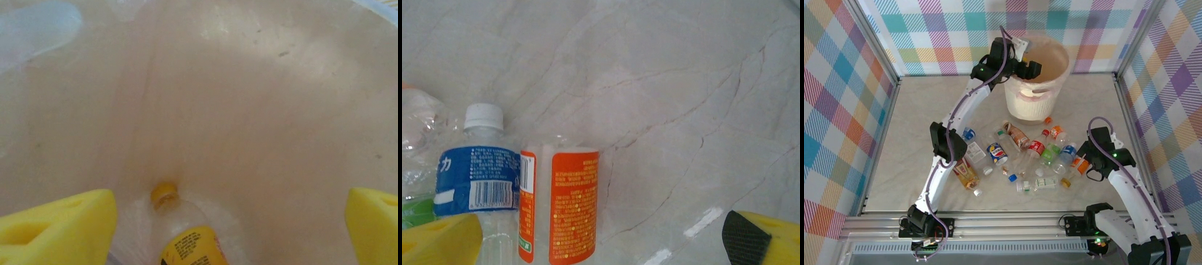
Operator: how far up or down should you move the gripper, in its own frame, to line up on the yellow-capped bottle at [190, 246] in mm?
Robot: Looks like 171mm down.
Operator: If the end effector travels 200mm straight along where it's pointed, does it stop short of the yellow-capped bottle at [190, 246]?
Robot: No
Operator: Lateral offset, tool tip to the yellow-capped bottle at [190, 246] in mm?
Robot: I'd say 36mm left.
